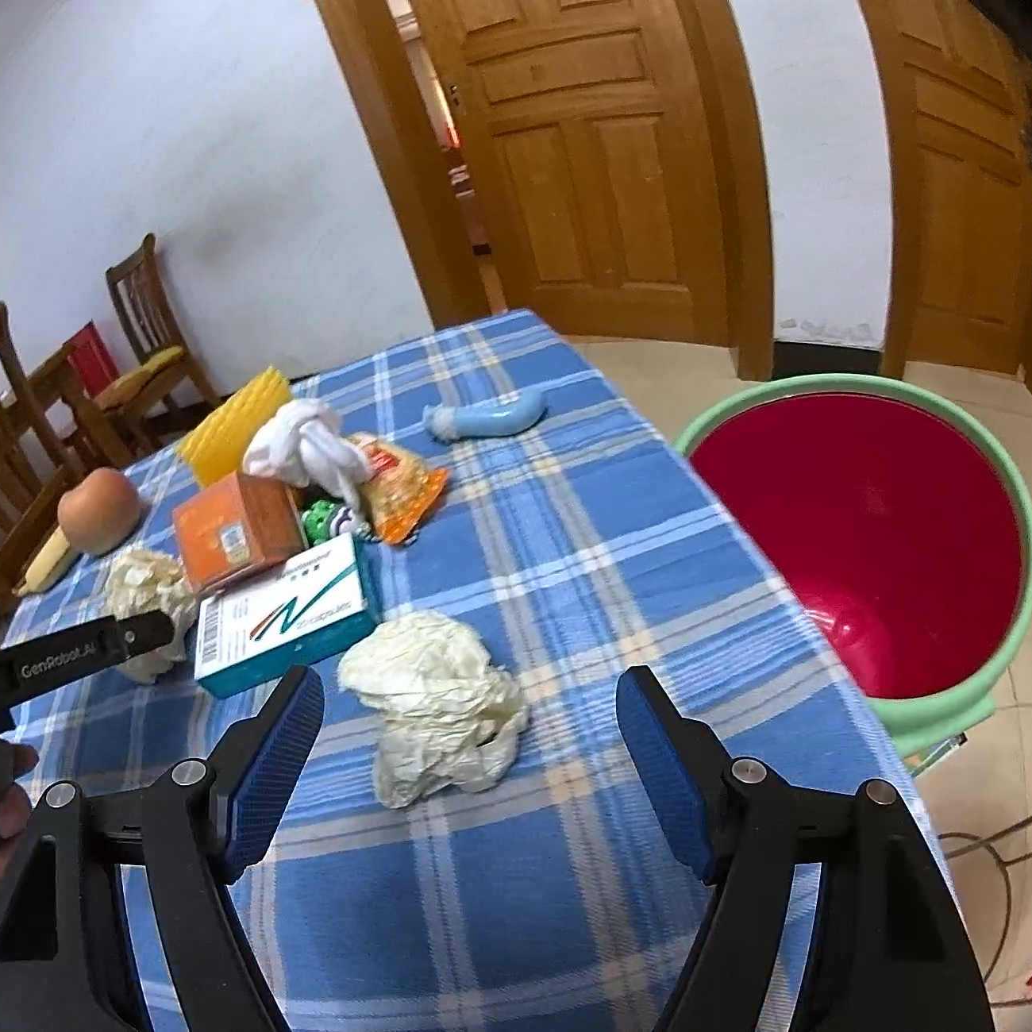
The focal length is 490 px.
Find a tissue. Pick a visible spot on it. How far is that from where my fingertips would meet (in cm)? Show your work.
Where the fingertips would meet: at (478, 678), depth: about 12.9 cm
Tissue: at (456, 714), depth: about 13.1 cm
Ahead = object depth - fingertip depth = 13.1 - 12.9 = 0.2 cm
Right of the fingertips: about -0.6 cm
Down from the fingertips: about 1.1 cm
Distance = sqrt(ahead^2 + right^2 + down^2) = sqrt(0.2^2 + (-0.6)^2 + 1.1^2) = 1.3 cm
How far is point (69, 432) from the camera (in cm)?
161.5
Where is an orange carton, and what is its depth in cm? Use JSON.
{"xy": [240, 528], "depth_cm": 19.9}
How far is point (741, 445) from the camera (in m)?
0.298
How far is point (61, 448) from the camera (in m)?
0.838
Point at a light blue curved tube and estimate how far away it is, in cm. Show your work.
Position in the image: (514, 417)
Opposite edges: (425, 429), (545, 407)
Size in the image = sqrt((545 - 425)^2 + (429 - 407)^2) = 122 px
Real size: about 7.1 cm
Distance = focal length * real size / size in the image = 490 * 7.1 / 122 = 28.5 cm
